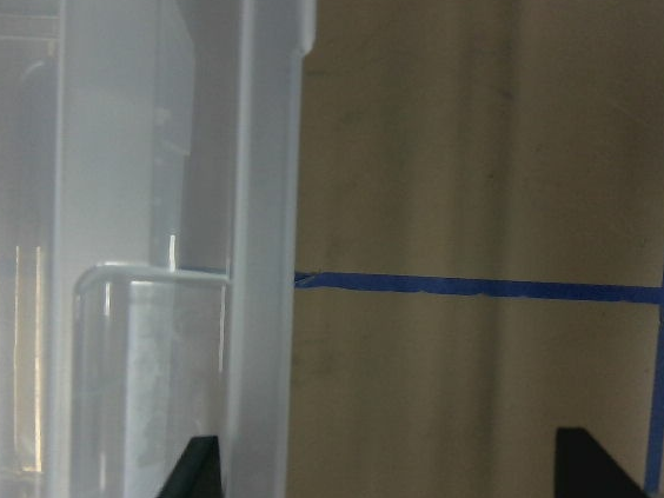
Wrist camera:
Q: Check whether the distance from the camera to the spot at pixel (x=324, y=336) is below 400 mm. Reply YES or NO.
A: YES
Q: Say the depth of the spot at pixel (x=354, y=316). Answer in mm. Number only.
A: 322
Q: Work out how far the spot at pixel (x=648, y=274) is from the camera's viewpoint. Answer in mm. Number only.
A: 325
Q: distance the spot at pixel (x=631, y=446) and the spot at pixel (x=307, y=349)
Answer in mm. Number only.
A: 207
